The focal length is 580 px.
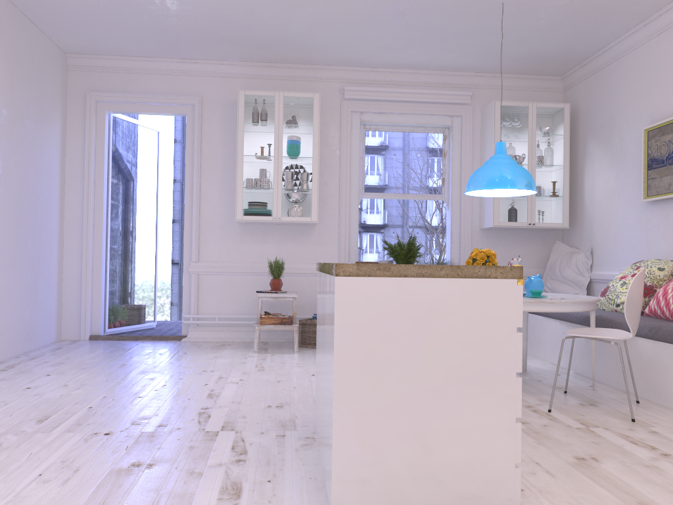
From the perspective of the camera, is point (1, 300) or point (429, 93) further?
point (429, 93)

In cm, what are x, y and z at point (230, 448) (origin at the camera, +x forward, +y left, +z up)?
(263, 48, -88)

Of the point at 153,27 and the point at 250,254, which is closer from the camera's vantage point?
the point at 153,27

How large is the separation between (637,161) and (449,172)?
1944 mm

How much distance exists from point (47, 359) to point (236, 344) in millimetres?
1744

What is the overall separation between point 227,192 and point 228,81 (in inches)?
46.6

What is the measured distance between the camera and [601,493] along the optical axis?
7.13ft

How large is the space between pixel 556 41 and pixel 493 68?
85cm

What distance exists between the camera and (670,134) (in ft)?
15.0

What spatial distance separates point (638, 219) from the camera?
5088 mm

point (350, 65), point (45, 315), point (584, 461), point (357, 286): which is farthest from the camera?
point (350, 65)

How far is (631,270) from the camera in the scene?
4617mm

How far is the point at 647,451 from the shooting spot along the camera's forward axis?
2.68 metres

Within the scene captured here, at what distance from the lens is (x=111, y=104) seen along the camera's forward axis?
611 centimetres

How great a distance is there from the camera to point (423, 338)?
1982 millimetres

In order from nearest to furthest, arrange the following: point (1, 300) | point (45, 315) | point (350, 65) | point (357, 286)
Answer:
point (357, 286) < point (1, 300) < point (45, 315) < point (350, 65)

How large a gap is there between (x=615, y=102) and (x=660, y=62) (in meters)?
0.68

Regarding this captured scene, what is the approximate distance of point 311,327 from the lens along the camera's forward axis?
5916mm

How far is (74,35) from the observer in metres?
5.46

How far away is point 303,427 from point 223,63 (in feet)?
14.3

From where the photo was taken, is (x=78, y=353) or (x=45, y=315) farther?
(x=45, y=315)

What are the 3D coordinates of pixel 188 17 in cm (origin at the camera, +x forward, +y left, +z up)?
(502, 128, 202)

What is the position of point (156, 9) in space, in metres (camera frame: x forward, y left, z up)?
(4.87, 1.51, 2.03)
